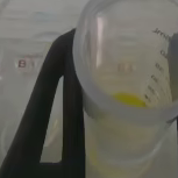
[request] Report the depth value at pixel (140, 17). In centimetres, please. Return JSON.
[reply] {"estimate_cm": 11}
[request] In three-dimensional space, how far apart are pixel (5, 129) and pixel (146, 24), in centimetres? Return JSON.
[reply] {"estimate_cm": 11}
[request] Which of pixel (5, 129) and pixel (172, 2) is at the front, depth-wise? Return JSON.
[reply] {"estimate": "pixel (172, 2)"}
[request] distance pixel (78, 87) and pixel (172, 2)
In centimetres, please. Return JSON.
[reply] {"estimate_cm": 3}
[request] Length of the straight line joining pixel (141, 47) and pixel (141, 120), in centimetres? Return JSON.
[reply] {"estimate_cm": 3}
[request] Report the depth value at pixel (78, 87). In centimetres, please. Return JSON.
[reply] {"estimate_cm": 10}
